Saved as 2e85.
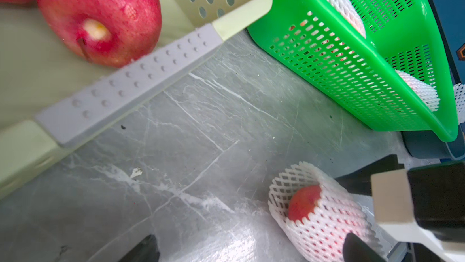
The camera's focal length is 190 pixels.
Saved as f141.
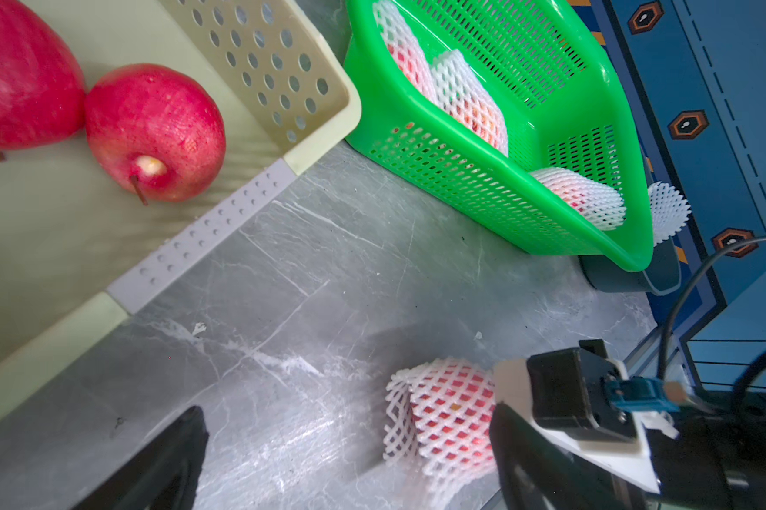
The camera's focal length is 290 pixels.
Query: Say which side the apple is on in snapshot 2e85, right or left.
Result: right
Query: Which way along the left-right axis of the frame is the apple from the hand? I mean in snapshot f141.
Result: left
